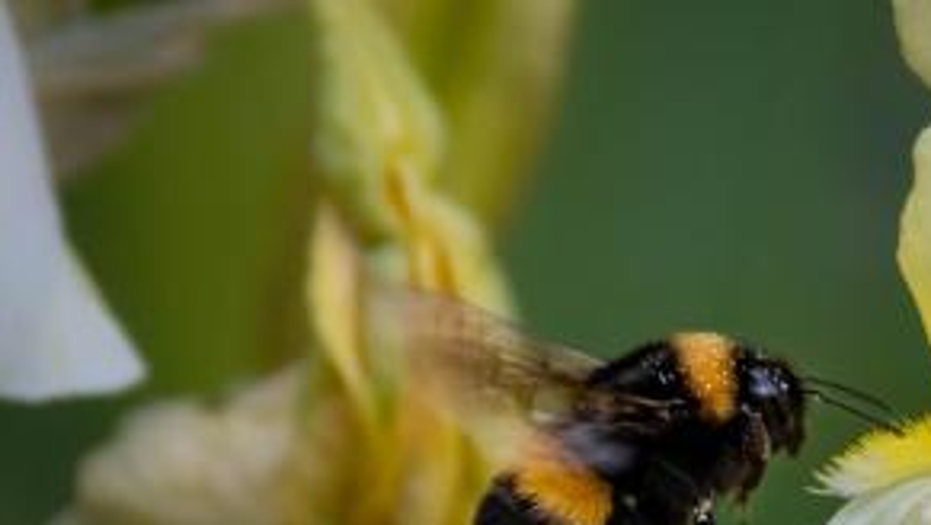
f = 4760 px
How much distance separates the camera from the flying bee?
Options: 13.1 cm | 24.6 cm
24.6 cm
